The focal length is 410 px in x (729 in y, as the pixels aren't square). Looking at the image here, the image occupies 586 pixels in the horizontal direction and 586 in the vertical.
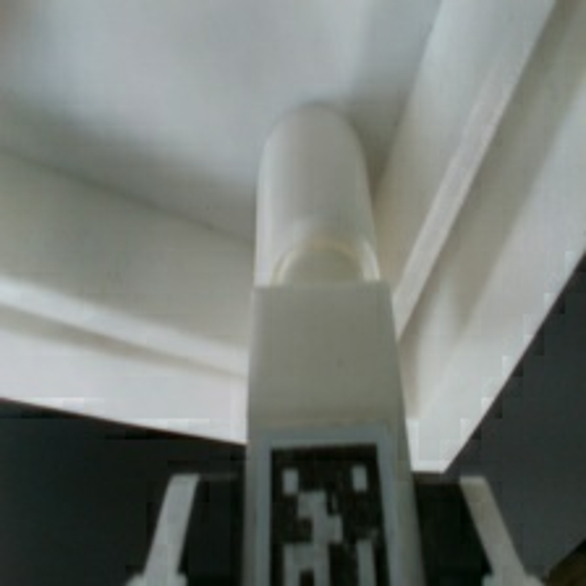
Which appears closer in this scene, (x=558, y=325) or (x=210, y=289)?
(x=210, y=289)

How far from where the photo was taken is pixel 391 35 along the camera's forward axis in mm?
106

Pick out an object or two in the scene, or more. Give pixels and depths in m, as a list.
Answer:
- leg (328, 393): 0.072 m

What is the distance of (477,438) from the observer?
190 mm

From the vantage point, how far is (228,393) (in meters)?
0.128

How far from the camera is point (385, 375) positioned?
2.91 inches

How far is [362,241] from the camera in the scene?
9.5 cm

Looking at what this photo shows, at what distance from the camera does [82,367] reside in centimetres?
12.1

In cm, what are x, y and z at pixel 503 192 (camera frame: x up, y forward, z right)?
(1.3, 9.7, 4.8)

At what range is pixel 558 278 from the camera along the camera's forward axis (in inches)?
4.08

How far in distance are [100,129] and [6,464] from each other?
5.09 inches

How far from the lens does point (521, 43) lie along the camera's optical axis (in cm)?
8.5

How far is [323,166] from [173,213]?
0.165ft

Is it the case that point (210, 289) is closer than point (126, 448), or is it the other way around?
point (210, 289)

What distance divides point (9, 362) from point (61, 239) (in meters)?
0.026

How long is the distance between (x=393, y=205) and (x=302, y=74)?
3.3cm

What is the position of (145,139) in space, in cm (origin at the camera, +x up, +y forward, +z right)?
(2.4, 11.7, -4.3)

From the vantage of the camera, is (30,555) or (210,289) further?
(30,555)
